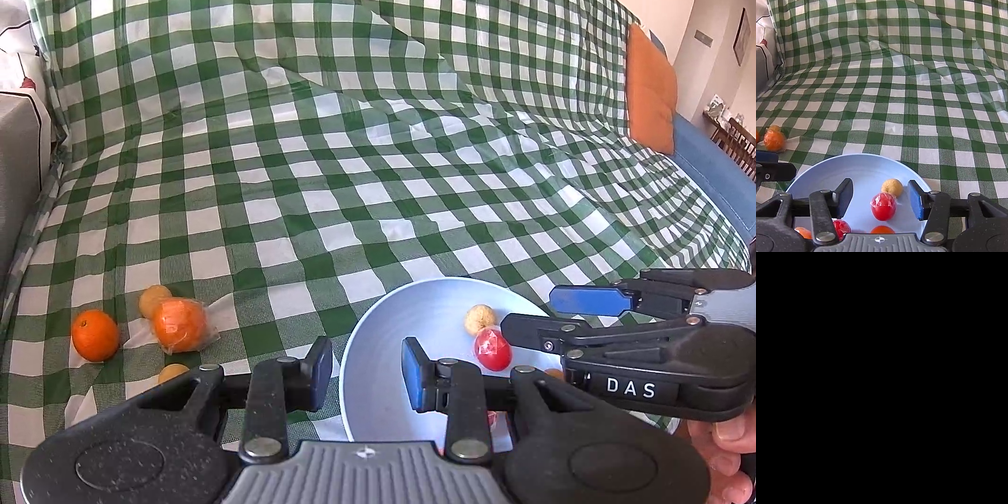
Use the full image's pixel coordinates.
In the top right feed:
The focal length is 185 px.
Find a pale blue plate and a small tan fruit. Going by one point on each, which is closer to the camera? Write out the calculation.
Pale blue plate: at (857, 167), depth ≈ 25.5 cm
Small tan fruit: at (892, 187), depth ≈ 22.0 cm
Compare the depths: 22.0 < 25.5
Answer: small tan fruit
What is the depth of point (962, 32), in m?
0.414
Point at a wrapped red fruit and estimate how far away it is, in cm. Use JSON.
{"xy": [883, 206], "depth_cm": 19.9}
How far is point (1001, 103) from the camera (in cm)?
34.9
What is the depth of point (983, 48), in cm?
42.4
